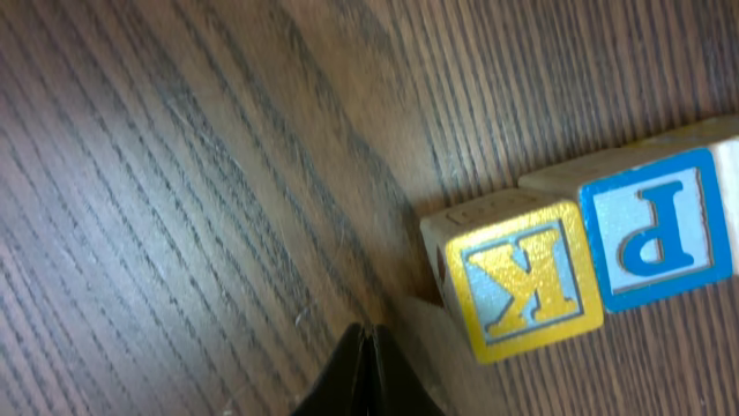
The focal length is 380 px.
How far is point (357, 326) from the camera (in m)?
0.09
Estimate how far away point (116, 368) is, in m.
0.11
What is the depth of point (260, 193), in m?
0.11
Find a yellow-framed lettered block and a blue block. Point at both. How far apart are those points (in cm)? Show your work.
Yellow-framed lettered block: pixel (520, 288), depth: about 8.0 cm
Blue block: pixel (652, 212), depth: about 7.9 cm
Difference in the image plane: about 3.2 cm
Depth difference = 8.0 - 7.9 = 0.1 cm
Total distance = sqrt(difference in the image plane^2 + depth difference^2) = sqrt(3.2^2 + 0.1^2) = 3.2 cm
